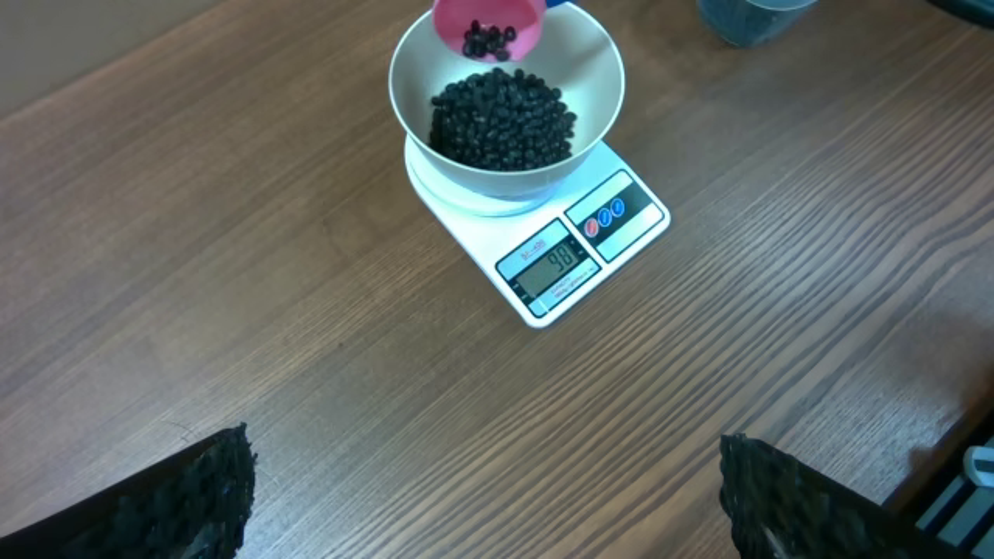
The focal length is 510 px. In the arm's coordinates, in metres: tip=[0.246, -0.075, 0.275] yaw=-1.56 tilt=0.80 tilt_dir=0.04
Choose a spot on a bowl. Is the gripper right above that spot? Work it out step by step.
Bowl: at (575, 56)
Spot straight below the gripper: (508, 460)
Offset right in the picture ≈ 0.053 m
Offset up in the picture ≈ 0.303 m
Picture right, in the arm's axes = (cos(yaw), sin(yaw)) = (cos(-1.56), sin(-1.56)) = (0.011, -1.000)
Picture up, in the arm's axes = (-sin(yaw), cos(yaw)) = (1.000, 0.011)
Move = offset right × picture right + offset up × picture up = 0.053 × (0.011, -1.000) + 0.303 × (1.000, 0.011) = (0.304, -0.050) m
Target = tip + move = (0.246, -0.075) + (0.304, -0.050) = (0.550, -0.125) m
Distance to move = √(0.304² + (-0.050)²) = 0.308 m
Lined up (within 0.02 m)? 0.308 ≥ 0.02, so no
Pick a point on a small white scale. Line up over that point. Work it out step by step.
Small white scale: at (550, 243)
Spot straight below the gripper: (508, 460)
Offset right in the picture ≈ 0.033 m
Offset up in the picture ≈ 0.163 m
Picture right, in the arm's axes = (cos(yaw), sin(yaw)) = (cos(-1.56), sin(-1.56)) = (0.011, -1.000)
Picture up, in the arm's axes = (-sin(yaw), cos(yaw)) = (1.000, 0.011)
Move = offset right × picture right + offset up × picture up = 0.033 × (0.011, -1.000) + 0.163 × (1.000, 0.011) = (0.163, -0.031) m
Target = tip + move = (0.246, -0.075) + (0.163, -0.031) = (0.409, -0.106) m
Distance to move = √(0.163² + (-0.031)²) = 0.166 m
Lined up before the move (within 0.02 m)? 0.166 ≥ 0.02, so no
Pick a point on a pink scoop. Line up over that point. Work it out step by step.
Pink scoop: at (451, 22)
Spot straight below the gripper: (508, 460)
Offset right in the picture ≈ -0.037 m
Offset up in the picture ≈ 0.272 m
Picture right, in the arm's axes = (cos(yaw), sin(yaw)) = (cos(-1.56), sin(-1.56)) = (0.011, -1.000)
Picture up, in the arm's axes = (-sin(yaw), cos(yaw)) = (1.000, 0.011)
Move = offset right × picture right + offset up × picture up = -0.037 × (0.011, -1.000) + 0.272 × (1.000, 0.011) = (0.272, 0.040) m
Target = tip + move = (0.246, -0.075) + (0.272, 0.040) = (0.518, -0.035) m
Distance to move = √(0.272² + 0.040²) = 0.275 m
Lined up before the move (within 0.02 m)? 0.275 ≥ 0.02, so no
